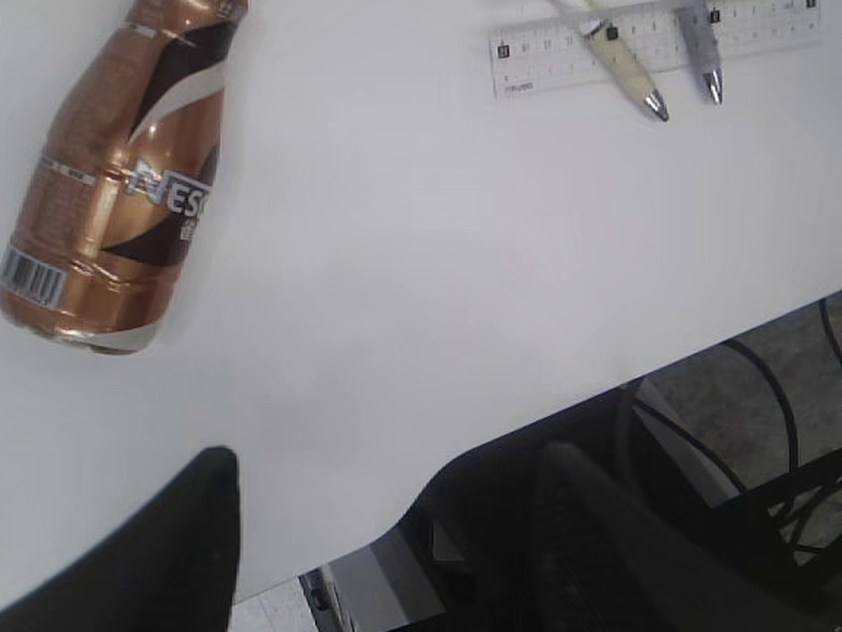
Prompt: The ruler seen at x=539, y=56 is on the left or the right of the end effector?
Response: Right.

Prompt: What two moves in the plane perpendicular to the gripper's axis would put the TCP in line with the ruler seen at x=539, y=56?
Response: 0.068 meters right and 0.063 meters up.

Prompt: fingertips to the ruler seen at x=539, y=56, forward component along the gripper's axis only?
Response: 0.238 meters.

